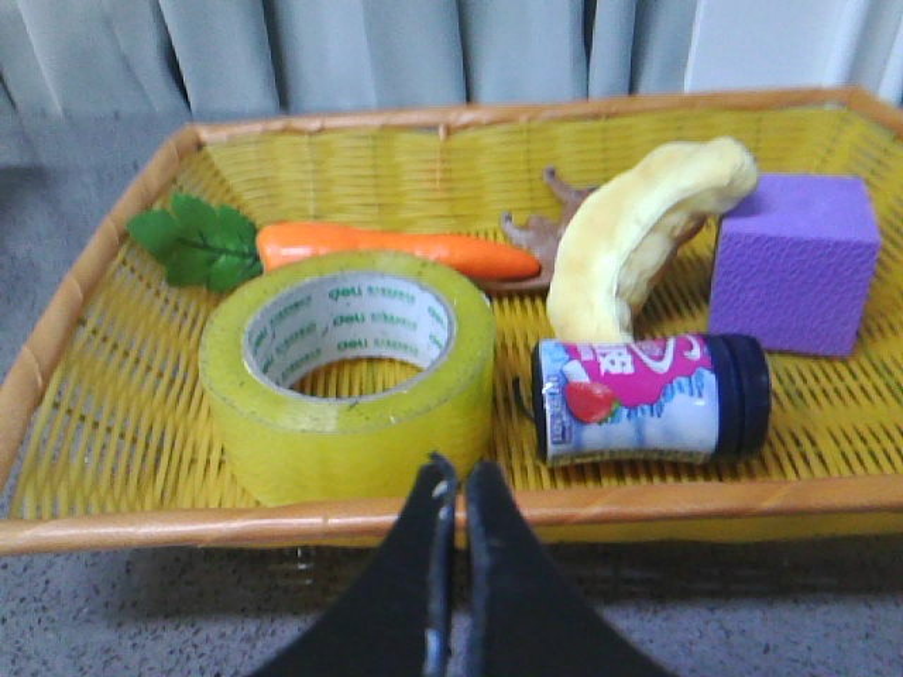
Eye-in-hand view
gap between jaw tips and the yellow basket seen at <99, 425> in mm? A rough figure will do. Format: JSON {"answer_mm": 189}
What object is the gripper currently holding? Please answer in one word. Nothing.
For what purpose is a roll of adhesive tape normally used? It is normally used for sealing packages or sticking things together.
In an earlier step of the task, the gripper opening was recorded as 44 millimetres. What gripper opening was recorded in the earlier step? The recorded gripper opening was 44 millimetres.
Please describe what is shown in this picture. A yellow woven basket on a speckled grey surface holds a roll of tape, a carrot, a banana, a purple cube, a small labelled container with a dark cap and a brown object, with dark gripper fingers visible in the foreground.
